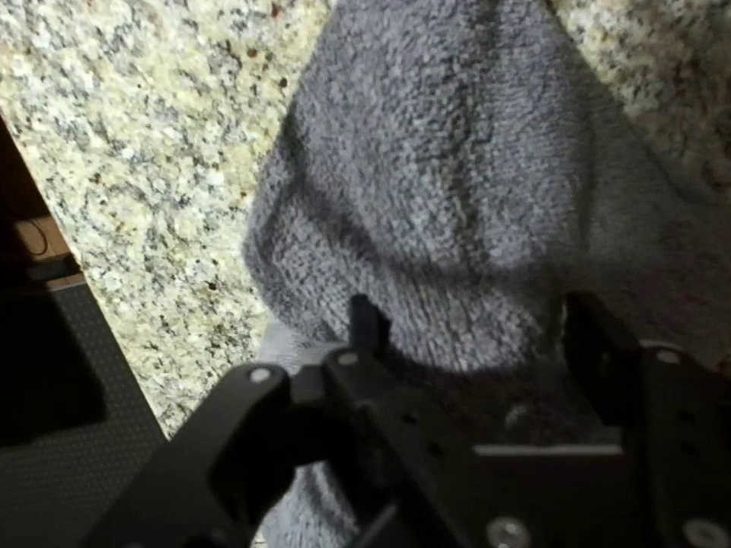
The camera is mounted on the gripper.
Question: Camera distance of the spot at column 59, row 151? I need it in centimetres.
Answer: Estimated at 31 centimetres.

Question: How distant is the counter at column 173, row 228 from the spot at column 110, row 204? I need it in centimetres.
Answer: Estimated: 4 centimetres.

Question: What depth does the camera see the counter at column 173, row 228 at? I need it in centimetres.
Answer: It's roughly 32 centimetres from the lens.

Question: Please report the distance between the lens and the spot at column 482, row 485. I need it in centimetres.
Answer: It's roughly 8 centimetres from the lens.

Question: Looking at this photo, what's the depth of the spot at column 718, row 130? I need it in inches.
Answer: Estimated at 10 inches.

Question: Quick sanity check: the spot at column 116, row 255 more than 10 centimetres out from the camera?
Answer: Yes

